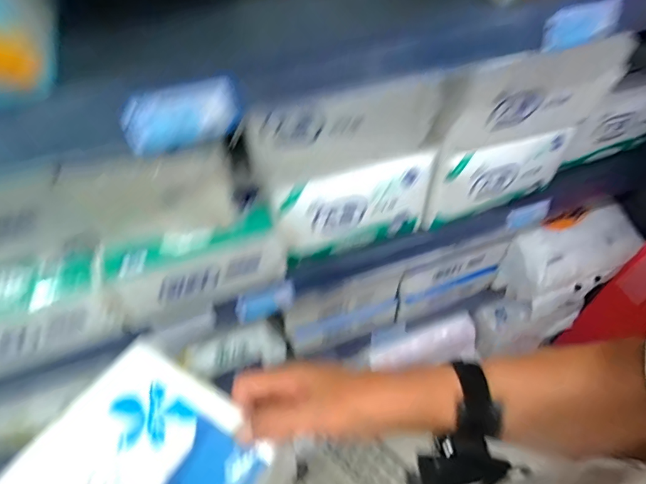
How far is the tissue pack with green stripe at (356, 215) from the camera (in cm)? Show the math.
Edge pixels: (278, 224), (429, 181)
True span ≈ 23.2 cm
Apparent span = √((429 - 278)² + (224 - 181)²) = 157 px
Focal length ≈ 430 px
Distance from the camera = focal length · true span / apparent span = 430 · 23.2 / 157 = 63.5 cm
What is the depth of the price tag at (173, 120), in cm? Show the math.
Edge pixels: (120, 129), (242, 104)
True span ≈ 10.6 cm
Apparent span = √((242 - 120)² + (129 - 104)²) = 125 px
Distance from the camera = focal length · true span / apparent span = 430 · 10.6 / 125 = 36.5 cm
